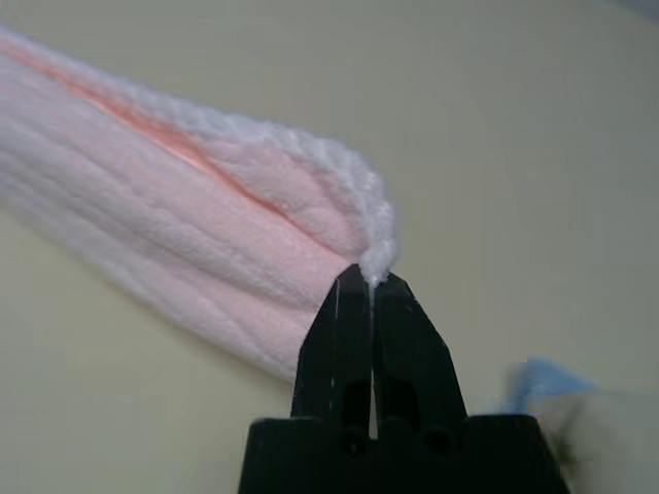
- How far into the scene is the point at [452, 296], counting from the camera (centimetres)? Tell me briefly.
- The z-distance from the camera to the point at [452, 296] is 26 cm.
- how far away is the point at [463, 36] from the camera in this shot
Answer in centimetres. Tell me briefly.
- In camera coordinates, the point at [463, 36] has a depth of 51 cm.
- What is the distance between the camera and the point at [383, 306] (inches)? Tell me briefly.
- Looking through the camera, the point at [383, 306] is about 4 in away.
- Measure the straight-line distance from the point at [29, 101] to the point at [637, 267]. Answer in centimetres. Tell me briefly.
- The 3D distance between the point at [29, 101] and the point at [637, 267] comes to 43 cm.
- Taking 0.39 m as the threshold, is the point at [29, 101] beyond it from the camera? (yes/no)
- no
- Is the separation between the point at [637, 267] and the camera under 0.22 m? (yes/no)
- no
